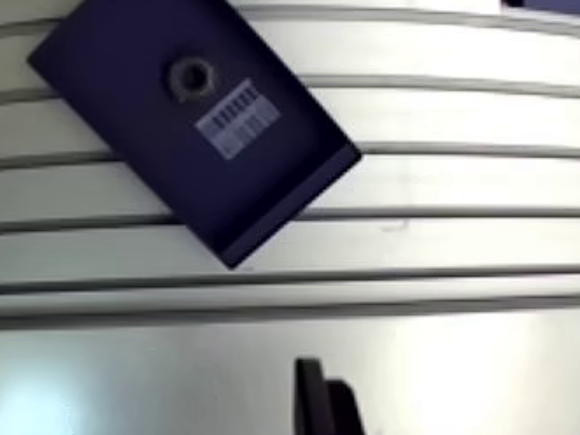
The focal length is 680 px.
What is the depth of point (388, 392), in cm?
54.9
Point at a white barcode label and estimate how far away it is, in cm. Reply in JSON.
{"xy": [240, 114], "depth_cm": 46.4}
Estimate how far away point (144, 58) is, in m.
0.447
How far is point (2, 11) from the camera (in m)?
0.431
